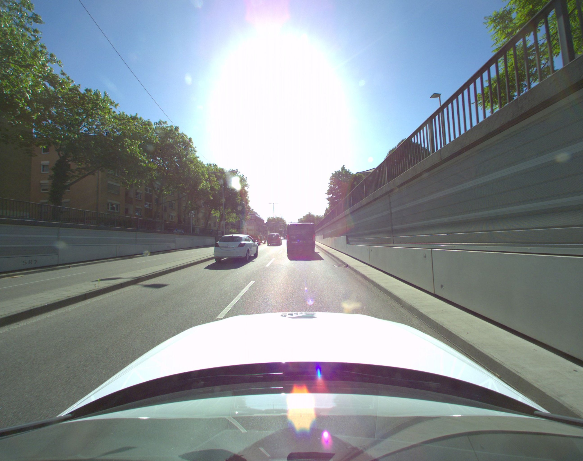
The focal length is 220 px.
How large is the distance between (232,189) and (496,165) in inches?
2080

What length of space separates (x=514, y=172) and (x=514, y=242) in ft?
2.90

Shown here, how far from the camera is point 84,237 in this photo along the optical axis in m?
14.3

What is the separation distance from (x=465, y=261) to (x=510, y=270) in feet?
2.41

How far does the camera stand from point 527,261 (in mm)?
2600

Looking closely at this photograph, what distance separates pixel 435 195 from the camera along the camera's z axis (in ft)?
14.4

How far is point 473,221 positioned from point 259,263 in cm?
877

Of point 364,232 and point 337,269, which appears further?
point 364,232

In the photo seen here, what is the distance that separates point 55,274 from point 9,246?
9.18 ft

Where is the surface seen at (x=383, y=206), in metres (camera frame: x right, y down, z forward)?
(2.83, -0.73, 7.00)

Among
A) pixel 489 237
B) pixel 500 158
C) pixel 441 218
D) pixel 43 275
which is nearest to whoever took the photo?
pixel 500 158

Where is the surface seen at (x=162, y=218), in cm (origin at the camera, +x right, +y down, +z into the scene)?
(-2765, -211, 4536)

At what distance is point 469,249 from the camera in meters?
3.68

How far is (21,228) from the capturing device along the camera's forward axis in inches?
436

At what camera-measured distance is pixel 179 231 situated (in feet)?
86.5

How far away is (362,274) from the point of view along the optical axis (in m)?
7.18

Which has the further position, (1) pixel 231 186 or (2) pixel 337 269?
(1) pixel 231 186

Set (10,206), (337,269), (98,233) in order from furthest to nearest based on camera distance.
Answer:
(10,206)
(98,233)
(337,269)

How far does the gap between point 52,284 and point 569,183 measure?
491 inches

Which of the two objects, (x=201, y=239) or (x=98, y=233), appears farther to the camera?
(x=201, y=239)

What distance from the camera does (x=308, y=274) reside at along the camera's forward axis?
7841 millimetres

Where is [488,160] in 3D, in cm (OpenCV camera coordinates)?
(275, -97, 311)

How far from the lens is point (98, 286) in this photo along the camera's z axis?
5590mm
